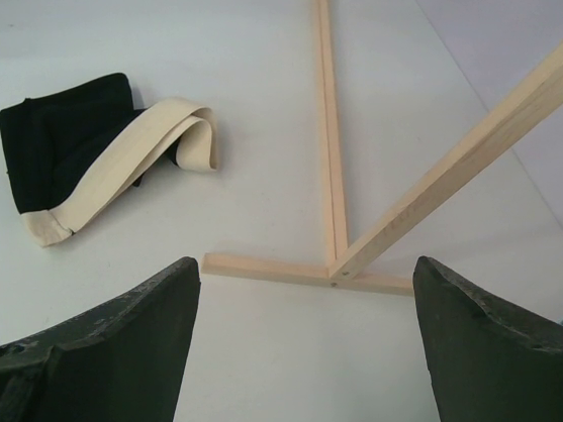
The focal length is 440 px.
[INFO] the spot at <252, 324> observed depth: 418 mm
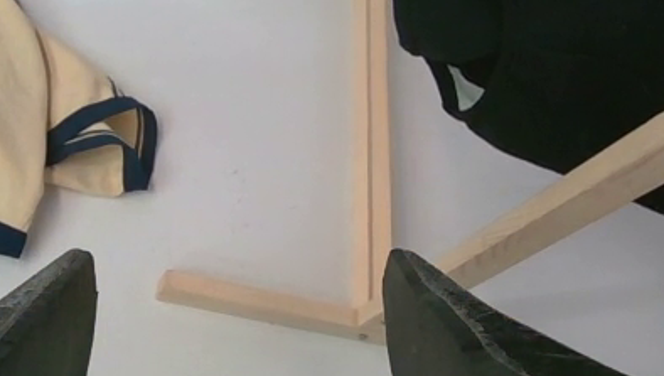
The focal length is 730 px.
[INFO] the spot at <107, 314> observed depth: 413 mm
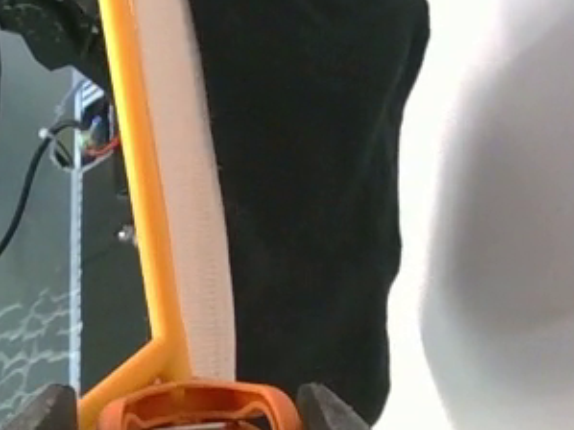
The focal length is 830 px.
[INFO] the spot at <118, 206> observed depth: 562 mm
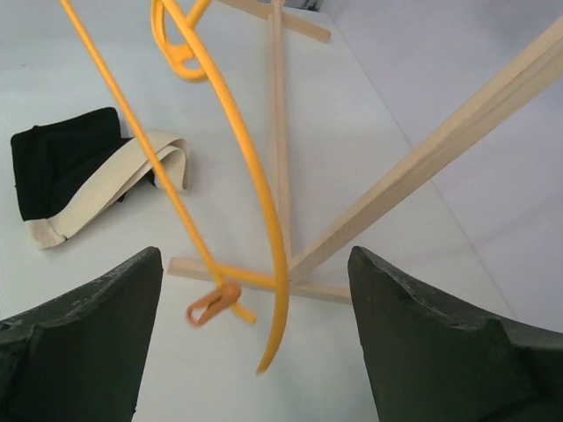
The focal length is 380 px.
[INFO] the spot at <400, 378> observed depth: 98 mm
